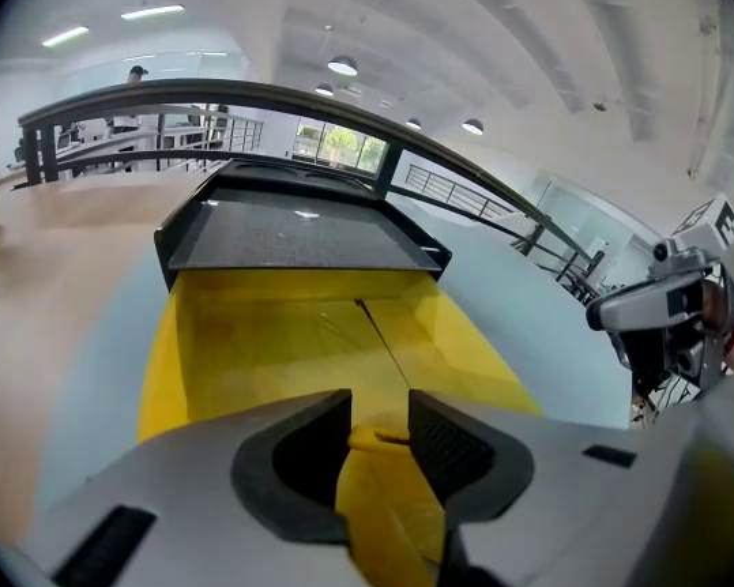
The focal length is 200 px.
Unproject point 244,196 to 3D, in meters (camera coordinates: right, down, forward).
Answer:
(-0.118, -0.092, 0.173)

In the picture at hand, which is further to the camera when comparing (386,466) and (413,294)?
(413,294)

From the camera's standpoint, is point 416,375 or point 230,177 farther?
point 230,177

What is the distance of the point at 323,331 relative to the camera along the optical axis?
15.2cm

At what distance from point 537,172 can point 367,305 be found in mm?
6238

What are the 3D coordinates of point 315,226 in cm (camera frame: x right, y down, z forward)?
(-4.3, -5.5, 16.3)

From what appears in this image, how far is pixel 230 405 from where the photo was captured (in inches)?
3.66

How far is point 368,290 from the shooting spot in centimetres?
18.5

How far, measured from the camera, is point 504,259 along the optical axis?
1.875 ft

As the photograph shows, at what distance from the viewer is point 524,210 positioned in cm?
108.4

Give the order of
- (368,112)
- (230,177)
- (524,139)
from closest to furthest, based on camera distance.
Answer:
(230,177), (368,112), (524,139)

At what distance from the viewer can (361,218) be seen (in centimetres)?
20.9

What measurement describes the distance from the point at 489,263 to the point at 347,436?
0.511 m

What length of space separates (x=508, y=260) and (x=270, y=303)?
0.688 metres

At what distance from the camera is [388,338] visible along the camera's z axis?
164mm

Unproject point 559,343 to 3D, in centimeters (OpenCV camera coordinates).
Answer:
(32.3, 8.6, 26.2)

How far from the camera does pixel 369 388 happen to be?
0.127m

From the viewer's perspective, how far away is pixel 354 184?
282 mm

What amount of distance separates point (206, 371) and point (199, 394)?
0.015 metres

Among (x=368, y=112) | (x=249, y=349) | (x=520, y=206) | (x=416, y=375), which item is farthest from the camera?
(x=520, y=206)

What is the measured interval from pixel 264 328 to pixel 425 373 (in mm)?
122

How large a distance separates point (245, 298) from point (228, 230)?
0.051 m

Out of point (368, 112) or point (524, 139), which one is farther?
point (524, 139)
